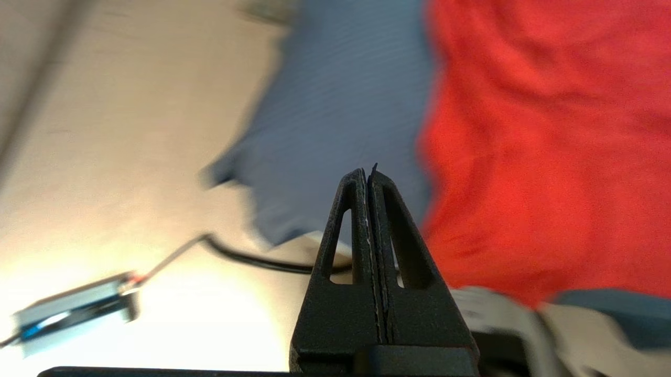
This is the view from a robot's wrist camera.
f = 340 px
How far away from the viewer does the shirt @ [550, 130] sit?
[1] 0.225 meters
[2] 0.136 meters
[3] 0.372 meters
[4] 0.616 meters
3
I need to know which of the point at [586, 248] and the point at [220, 352] is farther from the camera.
[1] the point at [586, 248]
[2] the point at [220, 352]
2
Depth comparison between the point at [31, 334] and the point at [488, 256]: which is farther?
[1] the point at [31, 334]
[2] the point at [488, 256]
1
Distance between the shirt @ [550, 130] and the point at [31, 334] please
[1] 3.069 meters
[2] 1.519 meters
[3] 2.159 meters
[4] 1.068 meters
4
In this image, is the point at [363, 134] over 0.3 meters away from the camera?
[1] Yes
[2] No
1
